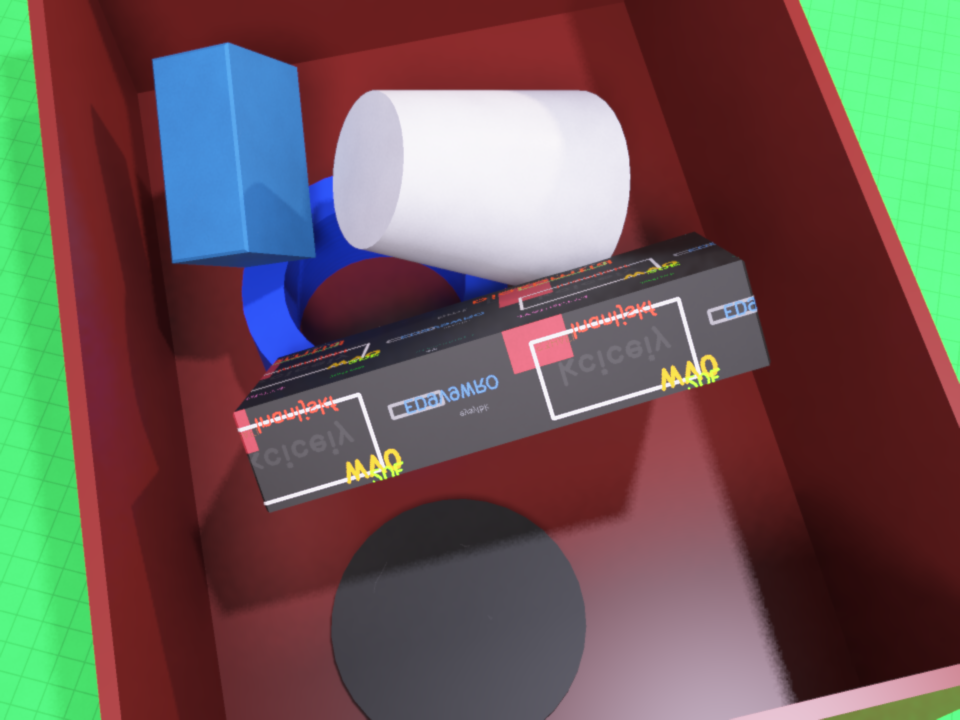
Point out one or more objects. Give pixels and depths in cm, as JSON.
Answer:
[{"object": "box", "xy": [500, 368], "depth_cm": 39.8}, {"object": "coaster", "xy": [458, 617], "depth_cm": 51.1}]

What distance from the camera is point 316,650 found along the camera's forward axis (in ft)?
1.671

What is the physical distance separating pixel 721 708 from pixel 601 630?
2.20 inches

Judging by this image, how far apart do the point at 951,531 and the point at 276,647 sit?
266 mm

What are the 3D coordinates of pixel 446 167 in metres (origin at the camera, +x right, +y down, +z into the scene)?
(-0.012, -0.067, 0.440)

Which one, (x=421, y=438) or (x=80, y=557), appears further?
(x=80, y=557)

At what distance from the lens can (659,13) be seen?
58.5 cm

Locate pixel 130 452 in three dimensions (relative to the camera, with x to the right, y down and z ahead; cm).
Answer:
(-11.7, 3.1, 42.2)

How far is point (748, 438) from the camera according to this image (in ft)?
1.791

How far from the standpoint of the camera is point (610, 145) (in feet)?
1.540

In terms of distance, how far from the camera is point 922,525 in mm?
410

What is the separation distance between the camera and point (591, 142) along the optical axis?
1.530 ft

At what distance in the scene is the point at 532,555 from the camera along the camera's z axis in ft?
1.709

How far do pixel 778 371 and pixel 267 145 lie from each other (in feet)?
0.745

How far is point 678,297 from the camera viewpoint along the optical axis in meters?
0.394

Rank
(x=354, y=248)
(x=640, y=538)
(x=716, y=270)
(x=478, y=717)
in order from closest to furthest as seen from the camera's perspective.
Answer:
(x=716, y=270) < (x=478, y=717) < (x=640, y=538) < (x=354, y=248)

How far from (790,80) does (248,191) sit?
0.660ft

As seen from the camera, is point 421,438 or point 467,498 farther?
point 467,498
